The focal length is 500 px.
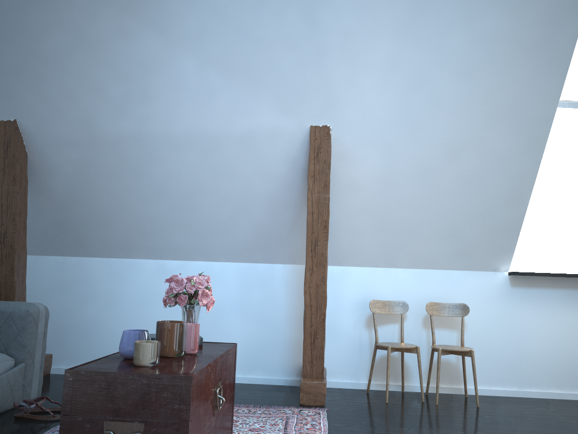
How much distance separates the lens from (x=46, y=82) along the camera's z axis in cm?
337

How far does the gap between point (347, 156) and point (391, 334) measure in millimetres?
1480

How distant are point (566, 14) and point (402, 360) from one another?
2.57 metres

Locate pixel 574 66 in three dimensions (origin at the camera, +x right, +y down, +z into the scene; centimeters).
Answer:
(226, -119, 397)

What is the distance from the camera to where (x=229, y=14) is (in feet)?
10.0

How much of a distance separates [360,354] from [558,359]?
59.9 inches

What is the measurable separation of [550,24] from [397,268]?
200 centimetres

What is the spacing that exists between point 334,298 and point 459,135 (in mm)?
1579

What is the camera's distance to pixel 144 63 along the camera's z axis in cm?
326

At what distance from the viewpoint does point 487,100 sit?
3240 mm

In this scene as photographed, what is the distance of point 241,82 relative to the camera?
10.8 ft

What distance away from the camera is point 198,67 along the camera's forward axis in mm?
3247

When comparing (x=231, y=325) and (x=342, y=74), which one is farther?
(x=231, y=325)

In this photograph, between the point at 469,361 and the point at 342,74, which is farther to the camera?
the point at 469,361

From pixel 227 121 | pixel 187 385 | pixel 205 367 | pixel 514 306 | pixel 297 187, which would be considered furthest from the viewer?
pixel 514 306

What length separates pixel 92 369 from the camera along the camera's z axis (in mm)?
1668

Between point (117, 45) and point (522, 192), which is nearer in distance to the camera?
point (117, 45)

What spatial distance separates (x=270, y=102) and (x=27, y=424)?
2360 mm

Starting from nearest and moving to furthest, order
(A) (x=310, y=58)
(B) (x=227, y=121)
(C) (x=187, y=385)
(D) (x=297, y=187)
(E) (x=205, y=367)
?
(C) (x=187, y=385), (E) (x=205, y=367), (A) (x=310, y=58), (B) (x=227, y=121), (D) (x=297, y=187)

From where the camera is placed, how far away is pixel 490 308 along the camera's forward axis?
3947mm

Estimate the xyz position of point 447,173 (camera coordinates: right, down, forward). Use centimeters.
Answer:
(112, -31, 354)

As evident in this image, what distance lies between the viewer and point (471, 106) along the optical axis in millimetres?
3268

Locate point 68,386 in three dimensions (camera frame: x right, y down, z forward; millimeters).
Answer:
(-719, 553, 1632)
